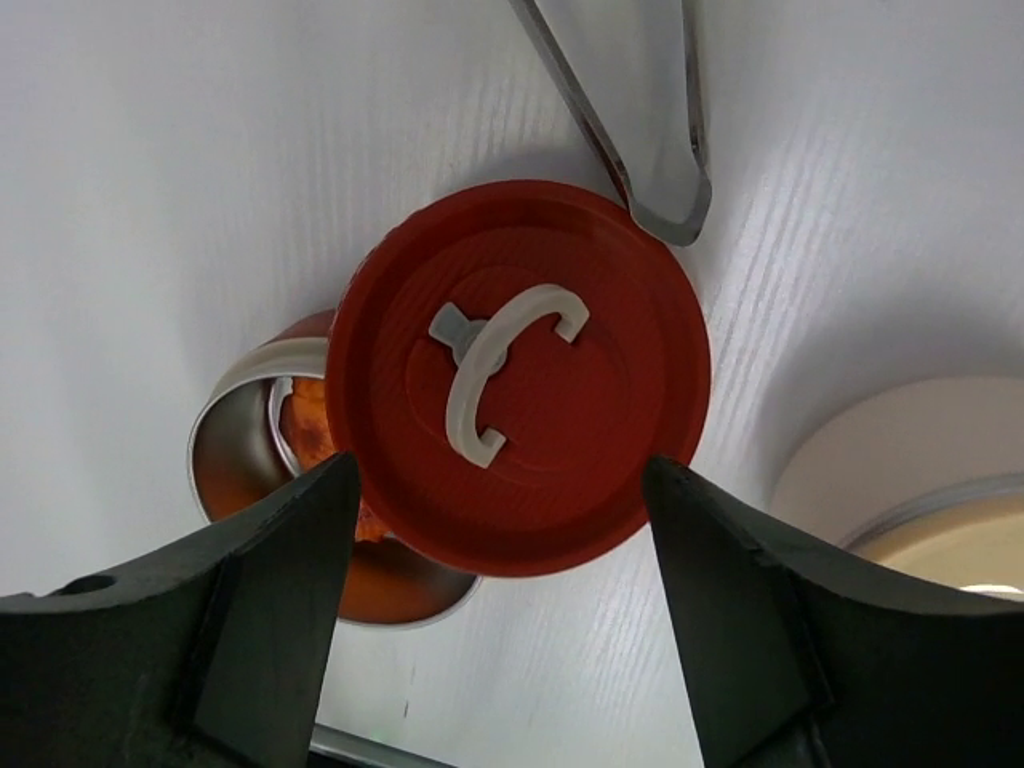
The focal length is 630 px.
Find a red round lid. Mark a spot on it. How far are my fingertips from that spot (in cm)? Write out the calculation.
Where the fingertips would meet: at (506, 471), depth ≈ 14.9 cm
Red round lid: at (503, 456), depth ≈ 18.1 cm
Ahead = object depth - fingertip depth = 18.1 - 14.9 = 3.2 cm
Right of the fingertips ≈ -0.1 cm
Down from the fingertips ≈ 0.0 cm
Straight-line distance = sqrt(ahead^2 + right^2 + down^2) = sqrt(3.2^2 + (-0.1)^2 + 0.0^2) = 3.2 cm
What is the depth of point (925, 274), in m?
0.184
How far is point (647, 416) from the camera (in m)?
0.186
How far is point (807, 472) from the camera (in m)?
0.199
